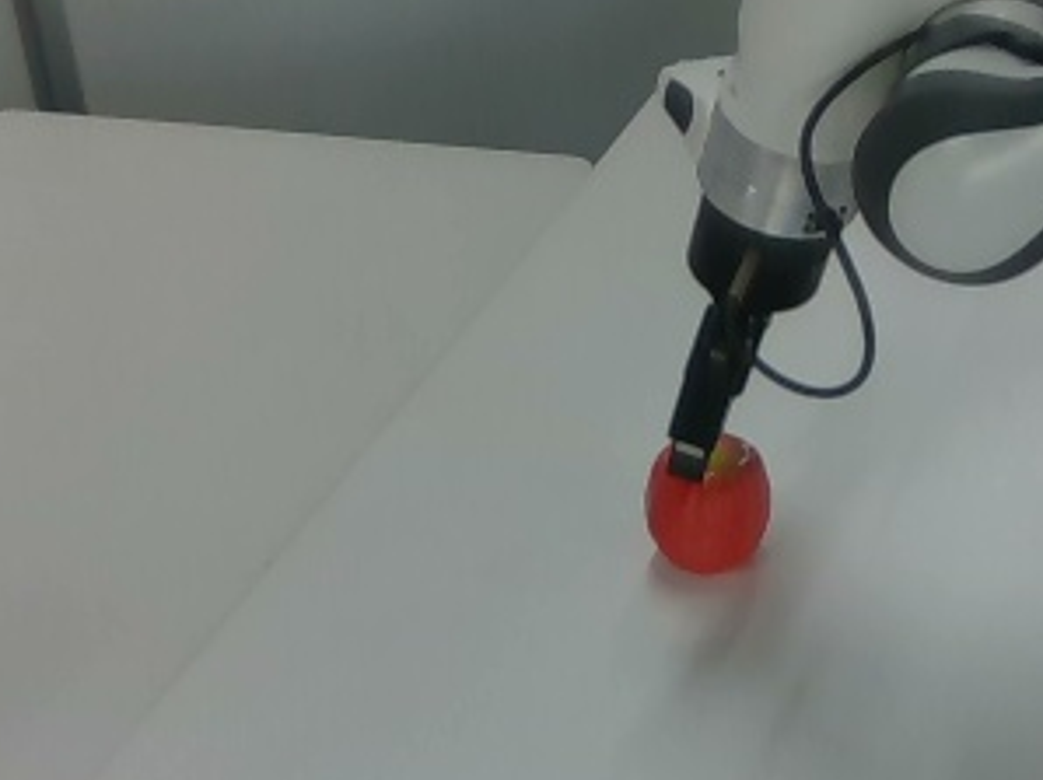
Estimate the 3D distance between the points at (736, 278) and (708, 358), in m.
0.044
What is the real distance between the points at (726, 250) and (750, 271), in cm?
1.7
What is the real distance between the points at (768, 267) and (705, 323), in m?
0.065
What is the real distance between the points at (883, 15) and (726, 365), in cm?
20.5
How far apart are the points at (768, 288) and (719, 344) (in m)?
0.039
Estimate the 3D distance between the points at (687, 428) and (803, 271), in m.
0.105
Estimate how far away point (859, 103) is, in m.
1.038
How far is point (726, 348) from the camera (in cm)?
112.9
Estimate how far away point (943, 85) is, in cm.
94.7
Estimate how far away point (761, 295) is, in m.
1.125
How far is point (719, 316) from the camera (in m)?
1.141
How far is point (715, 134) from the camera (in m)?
1.081
